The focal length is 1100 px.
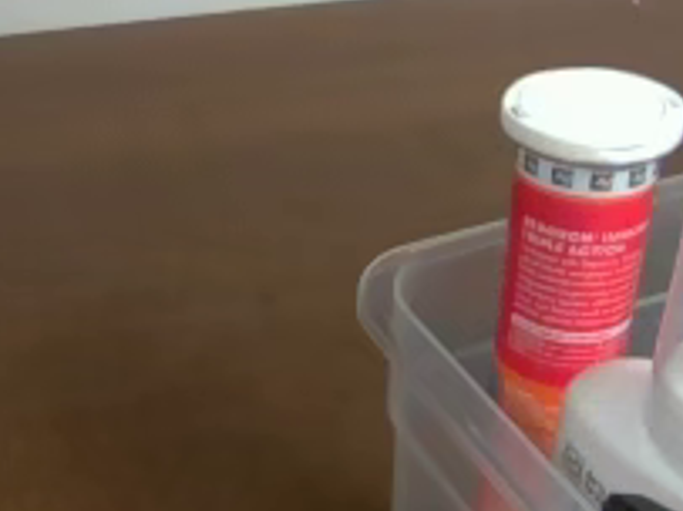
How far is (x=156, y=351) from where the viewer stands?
37.7 centimetres

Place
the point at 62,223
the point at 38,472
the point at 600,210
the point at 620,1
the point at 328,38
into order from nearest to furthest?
the point at 600,210
the point at 38,472
the point at 62,223
the point at 328,38
the point at 620,1

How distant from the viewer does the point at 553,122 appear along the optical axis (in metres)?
0.235

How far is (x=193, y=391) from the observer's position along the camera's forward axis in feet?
1.189

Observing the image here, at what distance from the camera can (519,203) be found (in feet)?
0.801

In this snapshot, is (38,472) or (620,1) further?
(620,1)

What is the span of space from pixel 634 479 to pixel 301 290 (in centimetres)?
20.7

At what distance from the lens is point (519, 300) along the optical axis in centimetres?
25.2

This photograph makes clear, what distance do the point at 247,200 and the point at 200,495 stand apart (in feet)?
0.536

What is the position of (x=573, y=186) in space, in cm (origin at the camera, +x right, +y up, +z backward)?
(4.4, 1.4, -23.4)

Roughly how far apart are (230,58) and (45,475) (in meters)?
0.301

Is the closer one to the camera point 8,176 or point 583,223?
point 583,223

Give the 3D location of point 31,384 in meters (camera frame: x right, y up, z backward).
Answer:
(-0.103, -0.044, -0.358)

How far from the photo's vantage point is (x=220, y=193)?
464 mm

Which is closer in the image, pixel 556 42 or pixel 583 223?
pixel 583 223

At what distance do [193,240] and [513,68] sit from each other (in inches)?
8.61

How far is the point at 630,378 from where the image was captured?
0.232 m

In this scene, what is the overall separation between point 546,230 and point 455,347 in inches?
1.54

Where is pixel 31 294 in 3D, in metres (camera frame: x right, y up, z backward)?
(-0.115, -0.015, -0.397)

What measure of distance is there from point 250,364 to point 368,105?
0.644ft

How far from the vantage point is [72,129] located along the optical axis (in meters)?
0.501

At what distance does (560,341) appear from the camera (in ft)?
0.826

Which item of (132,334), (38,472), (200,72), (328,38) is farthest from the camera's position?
(328,38)
